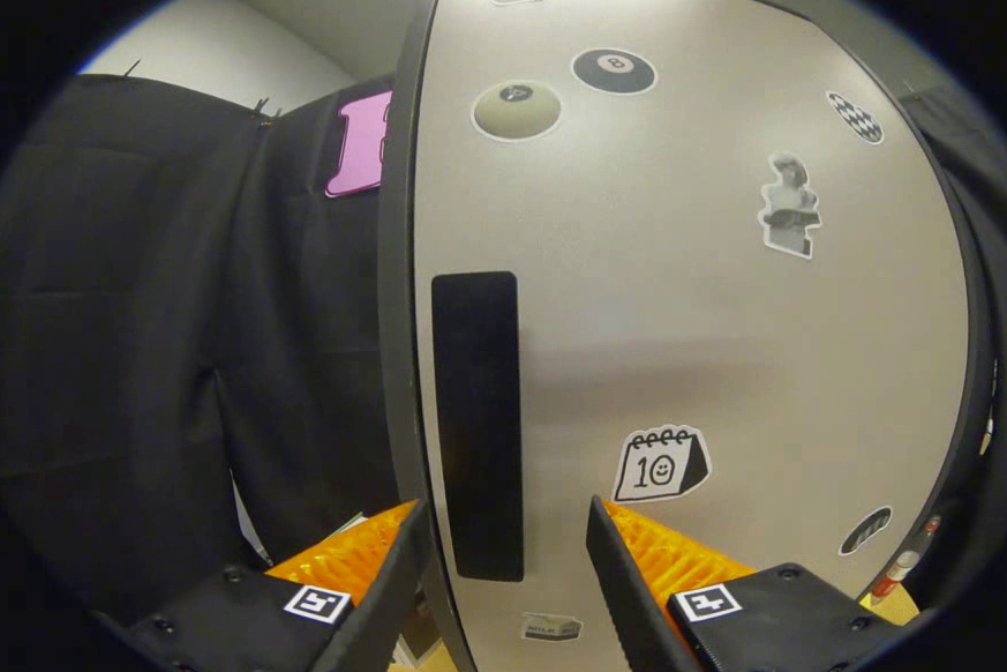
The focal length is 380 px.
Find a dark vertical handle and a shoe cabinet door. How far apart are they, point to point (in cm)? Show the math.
Dark vertical handle: pixel (476, 423), depth ≈ 16.1 cm
Shoe cabinet door: pixel (692, 307), depth ≈ 15.0 cm
Difference across the image ≈ 10.9 cm
Depth difference = 16.1 − 15.0 = 1.1 cm
Distance = √(difference across the image² + depth difference²) = √(10.9² + 1.1²) = 11.0 cm
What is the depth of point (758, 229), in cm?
14.0
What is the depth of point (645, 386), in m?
0.157
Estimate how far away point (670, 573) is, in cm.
8.3
